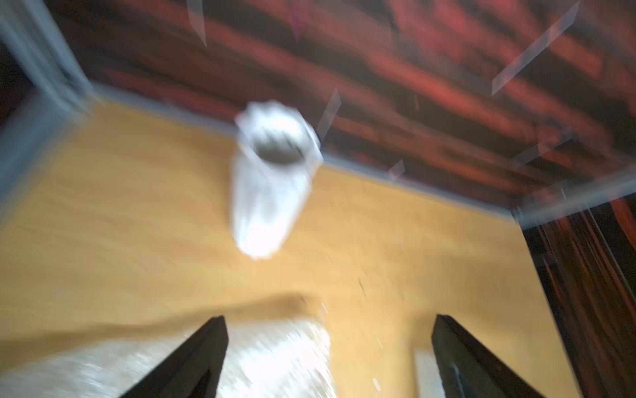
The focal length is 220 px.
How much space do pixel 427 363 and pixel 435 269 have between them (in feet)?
0.60

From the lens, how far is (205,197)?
393mm

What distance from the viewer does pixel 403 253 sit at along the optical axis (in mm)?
506

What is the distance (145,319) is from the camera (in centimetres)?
29.7

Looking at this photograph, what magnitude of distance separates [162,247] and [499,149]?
0.68 m

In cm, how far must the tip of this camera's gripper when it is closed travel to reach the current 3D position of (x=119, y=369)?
31.5

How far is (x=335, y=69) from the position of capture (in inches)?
14.26

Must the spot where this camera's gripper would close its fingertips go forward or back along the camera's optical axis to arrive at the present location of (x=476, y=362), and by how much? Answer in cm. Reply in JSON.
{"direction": "back", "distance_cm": 2.1}

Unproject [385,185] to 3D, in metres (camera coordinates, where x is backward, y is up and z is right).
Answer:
(-0.574, 0.034, 0.162)

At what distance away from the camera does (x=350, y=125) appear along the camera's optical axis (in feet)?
1.52

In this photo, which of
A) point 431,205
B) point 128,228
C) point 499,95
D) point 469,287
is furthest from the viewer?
point 431,205

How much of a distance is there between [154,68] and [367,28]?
0.36 m

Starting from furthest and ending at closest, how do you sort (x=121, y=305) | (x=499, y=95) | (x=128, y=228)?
(x=499, y=95) → (x=128, y=228) → (x=121, y=305)

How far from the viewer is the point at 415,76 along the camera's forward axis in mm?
364

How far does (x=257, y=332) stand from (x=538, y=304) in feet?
2.46

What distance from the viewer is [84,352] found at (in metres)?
0.26

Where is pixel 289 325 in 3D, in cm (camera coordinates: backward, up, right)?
(-32.2, -17.0, -4.7)

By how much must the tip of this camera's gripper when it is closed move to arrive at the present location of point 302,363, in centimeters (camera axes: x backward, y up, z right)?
(-21.0, -16.0, -2.7)

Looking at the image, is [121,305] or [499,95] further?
[499,95]

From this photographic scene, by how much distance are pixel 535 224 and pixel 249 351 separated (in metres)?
0.88

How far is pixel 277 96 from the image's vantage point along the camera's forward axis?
0.41 m

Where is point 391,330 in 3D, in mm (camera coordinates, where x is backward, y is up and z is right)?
(-421, -231, 131)

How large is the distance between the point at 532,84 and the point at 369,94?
0.873 feet

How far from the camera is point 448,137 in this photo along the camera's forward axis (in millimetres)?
477

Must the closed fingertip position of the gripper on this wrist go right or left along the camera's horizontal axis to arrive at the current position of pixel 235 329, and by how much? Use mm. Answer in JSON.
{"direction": "left", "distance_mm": 124}

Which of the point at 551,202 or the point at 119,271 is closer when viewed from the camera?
the point at 119,271

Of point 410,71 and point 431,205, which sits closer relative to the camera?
point 410,71
